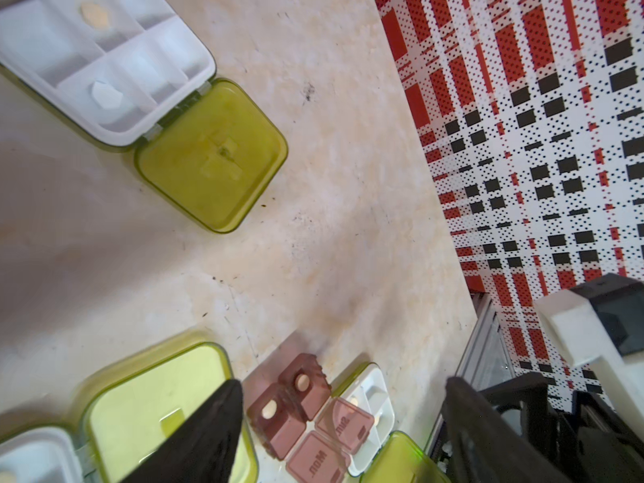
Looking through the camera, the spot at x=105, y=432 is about 0.145 meters away.
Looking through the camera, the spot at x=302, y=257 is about 0.240 meters away.
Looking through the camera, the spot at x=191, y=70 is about 0.182 meters away.
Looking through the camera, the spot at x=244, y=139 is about 0.217 meters away.
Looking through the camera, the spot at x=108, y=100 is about 0.152 meters away.
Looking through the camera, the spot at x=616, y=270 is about 0.376 meters away.
